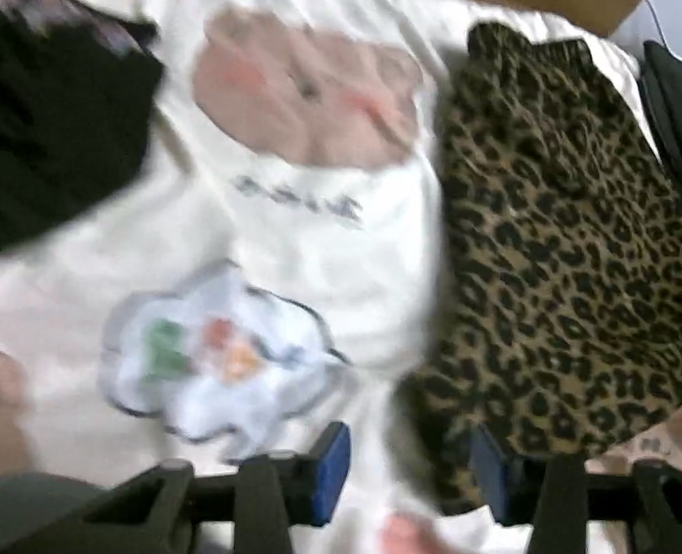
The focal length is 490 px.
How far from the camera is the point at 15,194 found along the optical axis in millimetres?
302

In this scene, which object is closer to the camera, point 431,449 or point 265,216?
point 431,449

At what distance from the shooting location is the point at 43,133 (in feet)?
1.02

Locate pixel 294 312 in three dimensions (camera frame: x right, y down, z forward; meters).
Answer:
(-0.032, 0.024, 0.336)

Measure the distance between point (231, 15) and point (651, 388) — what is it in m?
0.52

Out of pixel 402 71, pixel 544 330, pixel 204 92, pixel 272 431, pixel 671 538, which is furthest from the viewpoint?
pixel 402 71

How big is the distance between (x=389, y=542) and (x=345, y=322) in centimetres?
15.1

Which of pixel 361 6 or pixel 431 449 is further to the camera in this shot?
pixel 361 6

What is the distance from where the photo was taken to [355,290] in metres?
0.35

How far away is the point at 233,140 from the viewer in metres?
0.39

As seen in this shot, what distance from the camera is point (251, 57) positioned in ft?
1.41

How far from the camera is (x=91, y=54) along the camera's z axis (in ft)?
1.13

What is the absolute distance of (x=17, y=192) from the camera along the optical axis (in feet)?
0.99

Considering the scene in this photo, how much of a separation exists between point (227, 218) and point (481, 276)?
0.630 feet

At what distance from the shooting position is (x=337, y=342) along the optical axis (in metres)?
0.33

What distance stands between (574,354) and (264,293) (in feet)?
0.77

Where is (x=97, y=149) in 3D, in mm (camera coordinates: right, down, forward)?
(-184, -96, 327)

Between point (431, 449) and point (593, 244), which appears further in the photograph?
point (593, 244)

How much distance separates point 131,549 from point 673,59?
828 mm

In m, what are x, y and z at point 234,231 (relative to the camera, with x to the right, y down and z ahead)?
(-0.078, -0.033, 0.352)

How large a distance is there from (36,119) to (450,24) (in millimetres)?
449

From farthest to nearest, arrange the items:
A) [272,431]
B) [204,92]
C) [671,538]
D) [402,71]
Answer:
[402,71], [204,92], [272,431], [671,538]

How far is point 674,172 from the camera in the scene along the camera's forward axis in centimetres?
48.7
